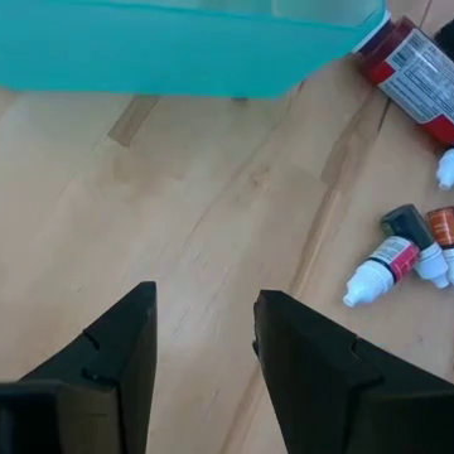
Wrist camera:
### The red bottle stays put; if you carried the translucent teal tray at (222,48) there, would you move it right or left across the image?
Right

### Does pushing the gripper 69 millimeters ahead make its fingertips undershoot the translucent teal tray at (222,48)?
Yes

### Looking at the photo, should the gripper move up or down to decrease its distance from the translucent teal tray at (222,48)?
Up

